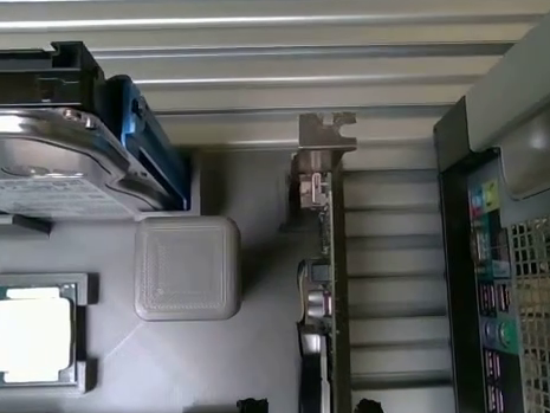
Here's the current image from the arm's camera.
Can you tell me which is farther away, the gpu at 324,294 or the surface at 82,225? Looks like the surface at 82,225.
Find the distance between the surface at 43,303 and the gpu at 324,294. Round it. 15 centimetres
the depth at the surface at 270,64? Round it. Somewhere near 30 centimetres.
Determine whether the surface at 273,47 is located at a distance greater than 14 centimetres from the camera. Yep
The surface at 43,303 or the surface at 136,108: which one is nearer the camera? Should be the surface at 136,108.
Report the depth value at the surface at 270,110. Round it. Depth: 29 centimetres.
